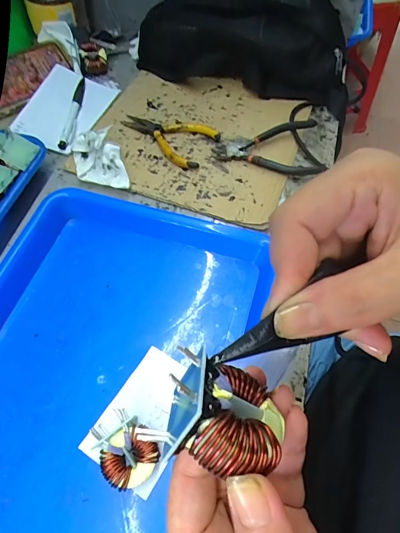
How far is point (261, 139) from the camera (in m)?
0.39
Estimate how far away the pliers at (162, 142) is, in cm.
41.8
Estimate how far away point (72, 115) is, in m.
0.43
